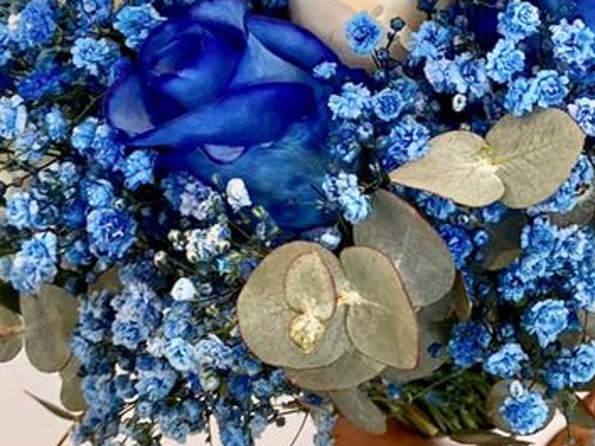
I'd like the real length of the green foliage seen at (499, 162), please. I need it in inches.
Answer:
It's 2.4 in long.
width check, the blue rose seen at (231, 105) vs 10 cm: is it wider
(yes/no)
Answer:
No
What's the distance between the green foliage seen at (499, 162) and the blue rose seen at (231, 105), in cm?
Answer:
That's roughly 8.8 cm.
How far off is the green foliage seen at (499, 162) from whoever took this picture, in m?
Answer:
The depth is 0.699 m.
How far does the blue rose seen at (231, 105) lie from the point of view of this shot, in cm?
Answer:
I'd estimate 68.8 cm.
